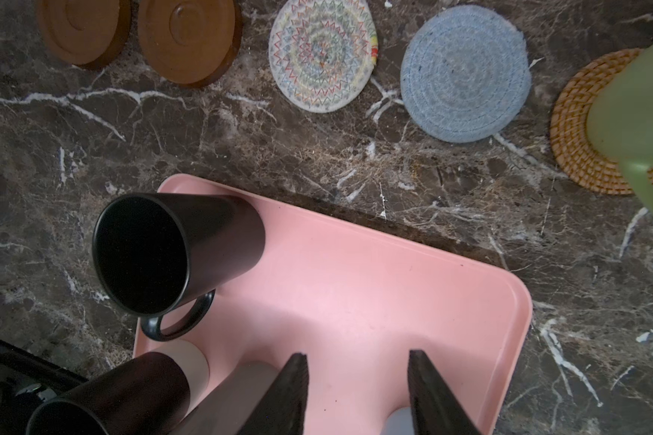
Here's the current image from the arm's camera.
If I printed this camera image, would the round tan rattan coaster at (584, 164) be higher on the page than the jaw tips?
yes

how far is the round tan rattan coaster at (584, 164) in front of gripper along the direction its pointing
0.146 m

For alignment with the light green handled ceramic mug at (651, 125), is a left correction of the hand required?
no

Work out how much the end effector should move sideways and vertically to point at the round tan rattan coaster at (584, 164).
0.186 m to the right, 0.035 m up

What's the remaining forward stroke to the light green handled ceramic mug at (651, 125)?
0.092 m

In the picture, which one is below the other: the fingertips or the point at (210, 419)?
the point at (210, 419)

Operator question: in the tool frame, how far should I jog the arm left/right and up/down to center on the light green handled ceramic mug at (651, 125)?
0.169 m to the right, 0.070 m up

